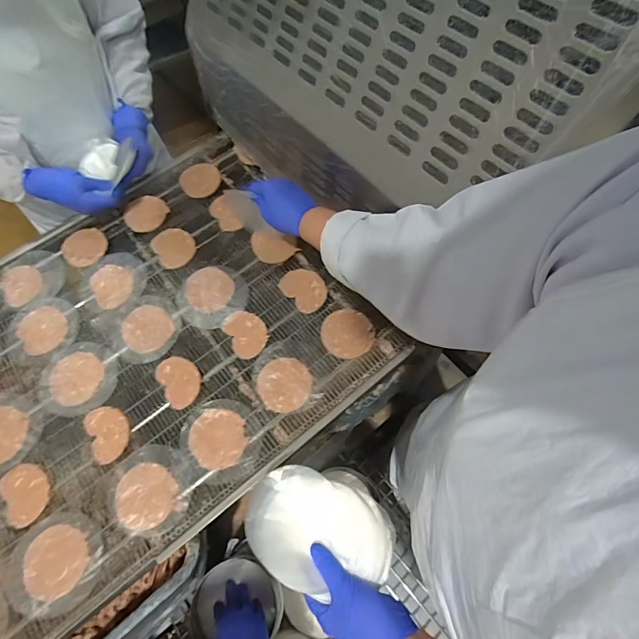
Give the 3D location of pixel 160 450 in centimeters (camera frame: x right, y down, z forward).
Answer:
(-23.9, 19.6, 58.6)

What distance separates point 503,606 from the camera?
20.0 centimetres

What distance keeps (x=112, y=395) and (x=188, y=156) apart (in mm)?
514

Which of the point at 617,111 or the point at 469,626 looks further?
the point at 617,111

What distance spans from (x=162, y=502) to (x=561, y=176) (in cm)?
60.4

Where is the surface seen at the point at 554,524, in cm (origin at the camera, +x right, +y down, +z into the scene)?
(10.9, 9.5, 18.1)

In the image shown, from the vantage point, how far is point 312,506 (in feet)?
1.58

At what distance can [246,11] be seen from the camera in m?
0.59

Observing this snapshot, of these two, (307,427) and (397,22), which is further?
(307,427)

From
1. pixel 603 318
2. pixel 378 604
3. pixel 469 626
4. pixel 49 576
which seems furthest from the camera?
pixel 49 576

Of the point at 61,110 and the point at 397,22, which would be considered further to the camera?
the point at 61,110

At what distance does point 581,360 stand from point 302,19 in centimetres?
55.1

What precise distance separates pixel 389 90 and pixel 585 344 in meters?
0.40

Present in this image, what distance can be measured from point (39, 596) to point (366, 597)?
1.421 ft

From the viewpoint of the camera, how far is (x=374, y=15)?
1.501ft

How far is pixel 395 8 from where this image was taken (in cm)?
43.4

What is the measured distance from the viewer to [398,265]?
43.7 cm

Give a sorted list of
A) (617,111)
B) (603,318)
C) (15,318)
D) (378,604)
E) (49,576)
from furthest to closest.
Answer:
(15,318) → (49,576) → (378,604) → (617,111) → (603,318)

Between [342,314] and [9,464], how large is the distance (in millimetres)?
558

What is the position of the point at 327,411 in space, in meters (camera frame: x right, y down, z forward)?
(0.012, 0.144, 0.608)

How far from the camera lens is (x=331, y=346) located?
636 mm

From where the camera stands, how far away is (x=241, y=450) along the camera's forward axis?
1.920 ft

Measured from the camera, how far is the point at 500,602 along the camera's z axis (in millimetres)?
203
